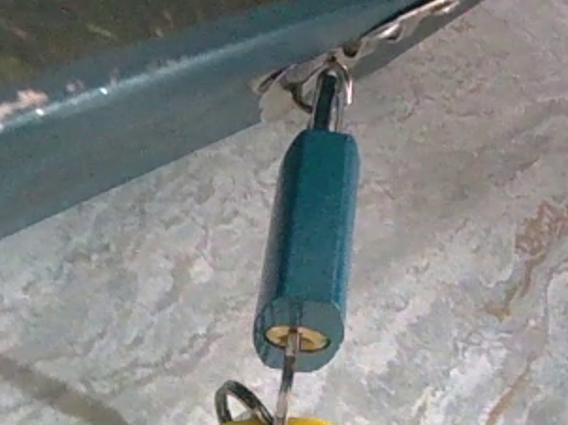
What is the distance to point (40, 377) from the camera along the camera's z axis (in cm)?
11.7

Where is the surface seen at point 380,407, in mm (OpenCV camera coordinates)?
(20, 41, 158)

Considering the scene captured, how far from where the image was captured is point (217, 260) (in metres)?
0.145

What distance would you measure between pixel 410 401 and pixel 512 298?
52 mm

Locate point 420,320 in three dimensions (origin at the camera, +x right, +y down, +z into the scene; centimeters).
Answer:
(3.2, 2.5, 17.4)

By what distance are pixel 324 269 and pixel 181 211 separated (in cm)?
6.9

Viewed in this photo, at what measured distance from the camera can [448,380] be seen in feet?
0.570

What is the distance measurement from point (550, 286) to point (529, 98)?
64 millimetres

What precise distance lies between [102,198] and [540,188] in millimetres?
145

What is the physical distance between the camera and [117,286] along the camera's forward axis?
13.0 centimetres

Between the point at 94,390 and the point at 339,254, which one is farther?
the point at 94,390

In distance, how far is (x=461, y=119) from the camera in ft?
0.695

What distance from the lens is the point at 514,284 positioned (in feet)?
0.661

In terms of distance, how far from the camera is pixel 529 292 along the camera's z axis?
8.07 inches

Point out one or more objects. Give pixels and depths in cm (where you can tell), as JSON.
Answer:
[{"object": "small teal padlock", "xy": [311, 241], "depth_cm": 8.0}, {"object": "thin metal key", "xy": [286, 399]}]

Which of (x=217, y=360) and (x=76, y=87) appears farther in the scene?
(x=217, y=360)

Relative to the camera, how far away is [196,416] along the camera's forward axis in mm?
132

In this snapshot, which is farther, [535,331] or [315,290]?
[535,331]
